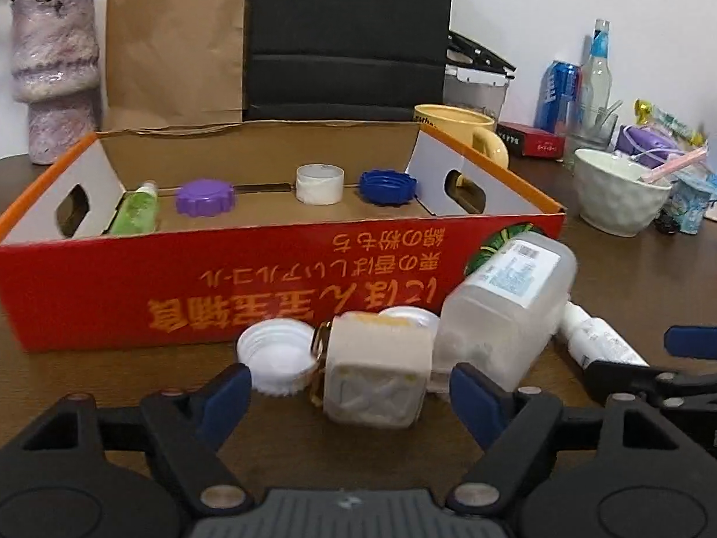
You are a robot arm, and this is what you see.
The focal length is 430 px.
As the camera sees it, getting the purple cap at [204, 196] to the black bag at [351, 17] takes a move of 12.5 cm right, 25.0 cm up and 12.4 cm forward.
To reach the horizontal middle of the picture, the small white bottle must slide left.
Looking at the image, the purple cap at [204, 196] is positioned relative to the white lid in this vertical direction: up.
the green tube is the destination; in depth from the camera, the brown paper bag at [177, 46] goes closer
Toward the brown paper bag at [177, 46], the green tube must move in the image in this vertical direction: up.
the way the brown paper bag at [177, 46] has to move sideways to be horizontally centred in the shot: right.
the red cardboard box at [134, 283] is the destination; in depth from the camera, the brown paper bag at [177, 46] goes closer
